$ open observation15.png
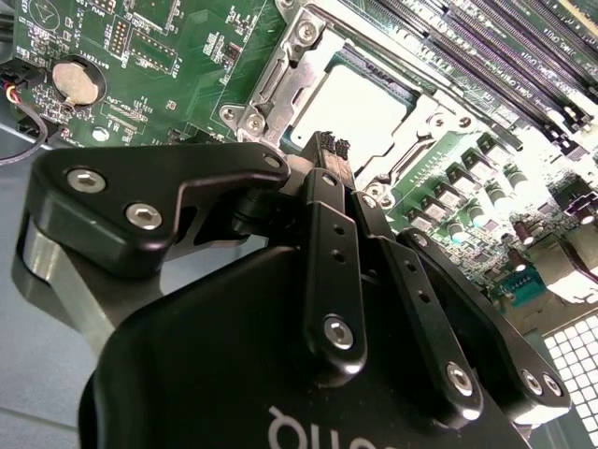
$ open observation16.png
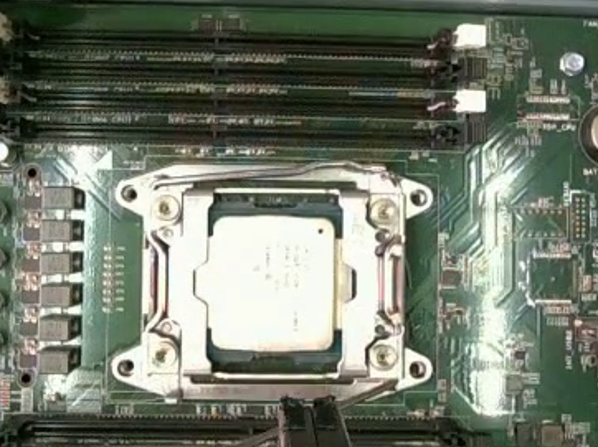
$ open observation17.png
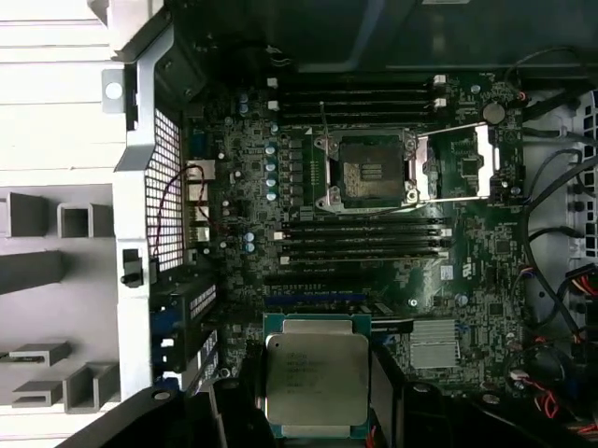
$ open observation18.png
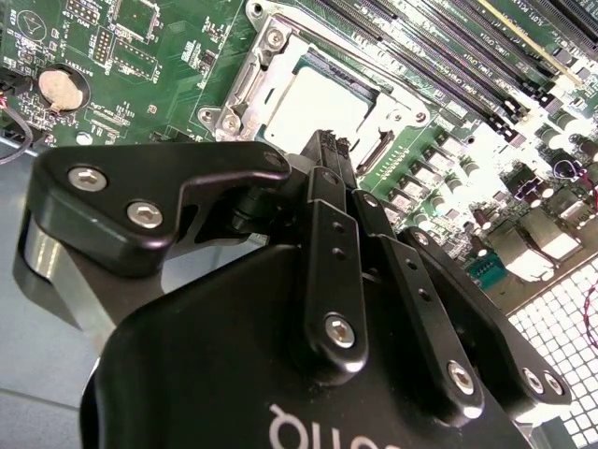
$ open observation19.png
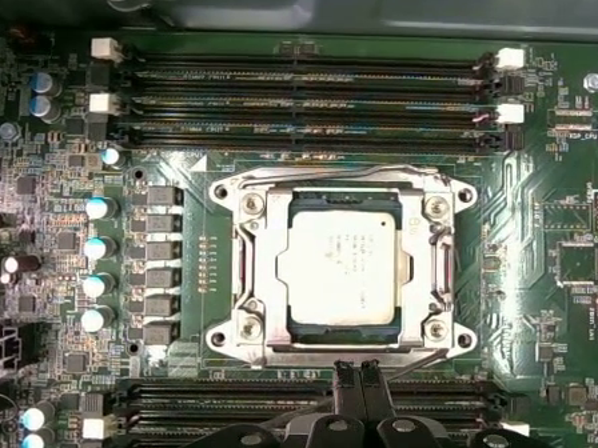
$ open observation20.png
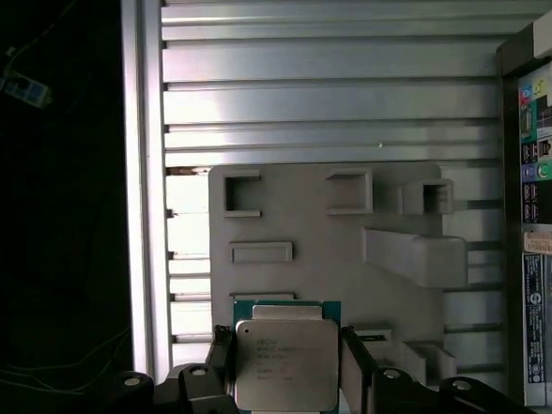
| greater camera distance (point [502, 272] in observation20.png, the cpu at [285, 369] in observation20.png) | point [502, 272] in observation20.png |
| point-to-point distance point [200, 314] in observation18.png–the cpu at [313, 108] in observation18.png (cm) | 13.9 |
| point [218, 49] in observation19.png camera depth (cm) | 20.9 |
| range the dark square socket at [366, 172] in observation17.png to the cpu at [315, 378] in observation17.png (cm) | 22.5 |
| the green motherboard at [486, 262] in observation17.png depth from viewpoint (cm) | 34.2 |
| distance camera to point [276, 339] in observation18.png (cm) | 7.0 |
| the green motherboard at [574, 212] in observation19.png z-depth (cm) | 20.4 |
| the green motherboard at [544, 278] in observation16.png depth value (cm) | 22.3 |
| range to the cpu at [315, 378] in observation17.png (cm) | 15.2 |
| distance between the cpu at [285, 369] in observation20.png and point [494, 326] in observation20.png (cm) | 29.9 |
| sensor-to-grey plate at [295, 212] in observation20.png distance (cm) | 34.4 |
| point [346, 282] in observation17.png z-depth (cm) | 34.0 |
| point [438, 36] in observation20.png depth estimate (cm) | 35.9 |
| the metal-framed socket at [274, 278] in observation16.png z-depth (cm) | 20.9 |
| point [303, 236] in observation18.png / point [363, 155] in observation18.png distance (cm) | 11.3 |
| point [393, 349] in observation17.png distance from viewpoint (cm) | 34.2 |
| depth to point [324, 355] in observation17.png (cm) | 15.2 |
